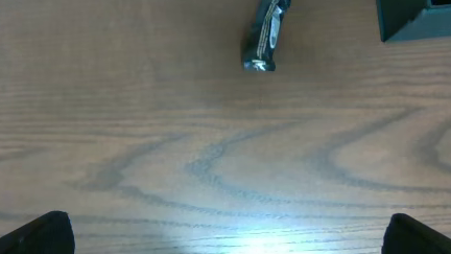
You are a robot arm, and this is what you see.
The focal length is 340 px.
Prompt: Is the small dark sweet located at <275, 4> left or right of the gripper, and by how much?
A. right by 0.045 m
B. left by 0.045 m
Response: A

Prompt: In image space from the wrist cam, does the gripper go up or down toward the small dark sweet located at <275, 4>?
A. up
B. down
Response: A

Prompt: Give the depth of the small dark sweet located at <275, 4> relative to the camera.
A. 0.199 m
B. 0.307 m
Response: B

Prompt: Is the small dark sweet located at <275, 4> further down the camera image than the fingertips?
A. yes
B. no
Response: B

